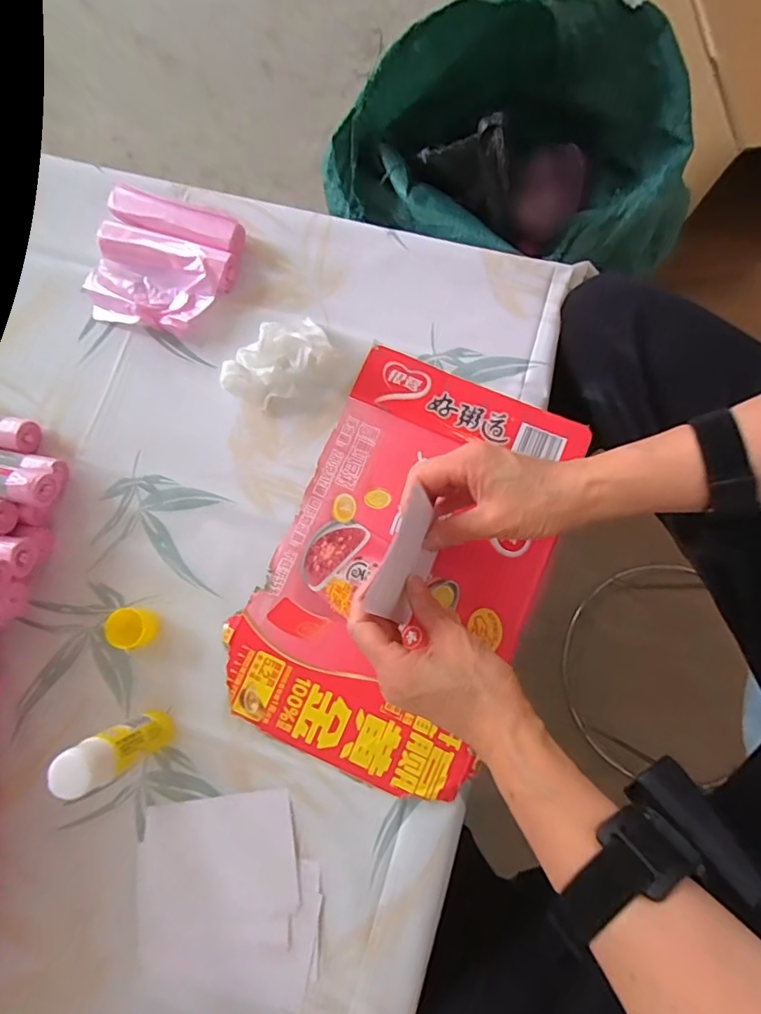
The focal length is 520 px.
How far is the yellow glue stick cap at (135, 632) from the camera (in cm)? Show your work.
Edge pixels: (102, 629), (161, 629)
Real size: about 4.5 cm
Apparent size = 161 - 102 = 59 px
Depth = focal length * real size / apparent size = 520 * 4.5 / 59 = 39.7 cm
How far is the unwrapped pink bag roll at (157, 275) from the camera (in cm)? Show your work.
Edge pixels: (97, 234), (233, 272)
Real size: about 12.1 cm
Apparent size = sqrt((233 - 97)^2 + (272 - 234)^2) = 141 px
Depth = focal length * real size / apparent size = 520 * 12.1 / 141 = 44.6 cm
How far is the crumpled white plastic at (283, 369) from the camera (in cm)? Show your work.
Edge pixels: (314, 322), (239, 398)
Real size: about 8.8 cm
Apparent size = sqrt((314 - 239)^2 + (398 - 322)^2) = 107 px
Depth = focal length * real size / apparent size = 520 * 8.8 / 107 = 42.8 cm
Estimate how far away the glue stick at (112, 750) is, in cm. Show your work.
Edge pixels: (47, 787), (175, 723)
Real size: about 9.6 cm
Apparent size = sqrt((175 - 47)^2 + (787 - 723)^2) = 143 px
Depth = focal length * real size / apparent size = 520 * 9.6 / 143 = 34.9 cm
